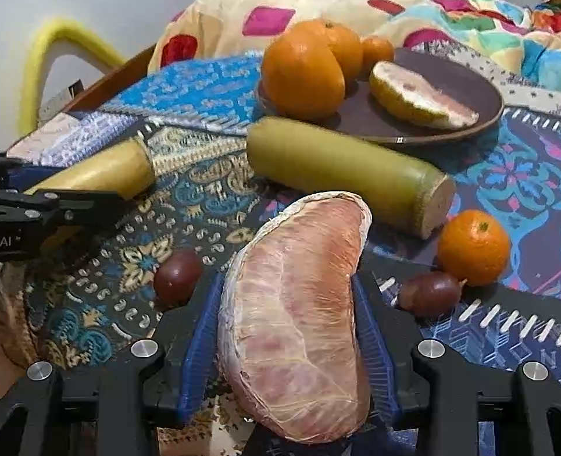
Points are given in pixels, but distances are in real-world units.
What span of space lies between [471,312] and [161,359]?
12.2 cm

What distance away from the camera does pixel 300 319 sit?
0.104 metres

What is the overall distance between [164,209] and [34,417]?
0.157 metres

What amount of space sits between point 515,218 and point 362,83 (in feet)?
0.583

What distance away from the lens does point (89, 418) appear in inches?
2.63

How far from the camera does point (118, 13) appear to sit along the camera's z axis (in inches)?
46.65

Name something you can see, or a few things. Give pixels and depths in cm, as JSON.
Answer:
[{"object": "small orange", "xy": [475, 248], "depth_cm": 13.0}, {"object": "pink pomelo wedge", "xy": [295, 320], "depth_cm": 10.3}]

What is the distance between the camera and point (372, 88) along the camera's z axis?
0.252 meters

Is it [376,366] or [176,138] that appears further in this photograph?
[176,138]

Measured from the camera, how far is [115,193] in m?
0.179

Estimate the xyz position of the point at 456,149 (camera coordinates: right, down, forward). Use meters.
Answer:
(0.116, -0.050, 0.214)

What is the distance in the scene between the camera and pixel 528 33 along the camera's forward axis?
0.482 metres

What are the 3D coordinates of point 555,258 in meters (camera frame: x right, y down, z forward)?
(0.142, 0.020, 0.147)

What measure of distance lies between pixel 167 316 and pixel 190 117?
0.736 ft

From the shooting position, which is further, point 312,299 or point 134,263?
point 134,263

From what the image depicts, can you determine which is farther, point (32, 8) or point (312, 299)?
point (32, 8)

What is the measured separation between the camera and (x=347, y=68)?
0.846ft

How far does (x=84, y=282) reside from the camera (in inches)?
6.34
